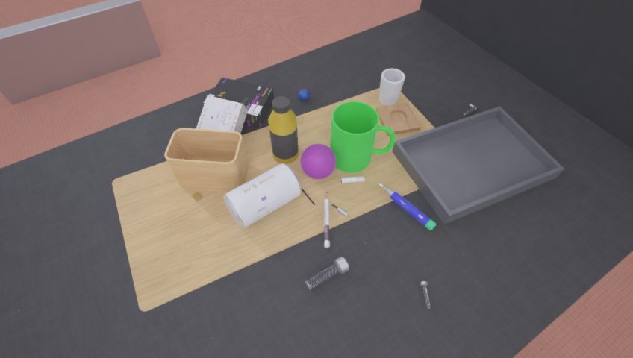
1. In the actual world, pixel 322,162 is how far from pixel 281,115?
10.9 cm
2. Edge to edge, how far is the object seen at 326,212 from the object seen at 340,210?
0.5 cm
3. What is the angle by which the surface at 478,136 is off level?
0 degrees
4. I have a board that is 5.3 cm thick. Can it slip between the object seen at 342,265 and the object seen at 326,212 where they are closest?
No
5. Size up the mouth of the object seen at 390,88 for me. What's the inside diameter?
4.0 cm
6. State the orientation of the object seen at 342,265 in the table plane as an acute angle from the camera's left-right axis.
32 degrees
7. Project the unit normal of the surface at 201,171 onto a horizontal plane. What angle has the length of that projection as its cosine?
0 degrees
